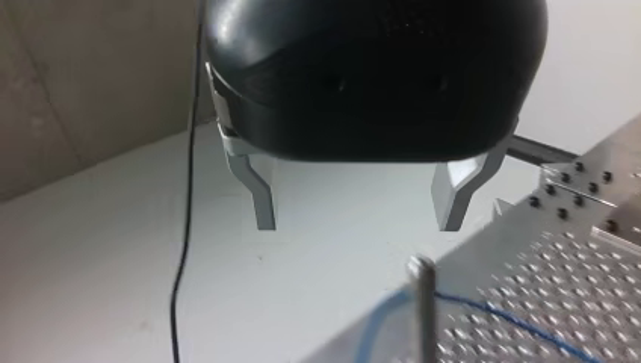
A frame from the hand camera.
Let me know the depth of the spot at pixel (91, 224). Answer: That's 179.6cm.
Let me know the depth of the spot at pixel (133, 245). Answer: That's 165.6cm.
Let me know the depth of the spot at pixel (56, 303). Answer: That's 145.2cm.
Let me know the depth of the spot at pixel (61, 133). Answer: That's 188.0cm.
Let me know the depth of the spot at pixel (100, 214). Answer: That's 185.1cm.
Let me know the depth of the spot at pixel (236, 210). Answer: That's 177.1cm.
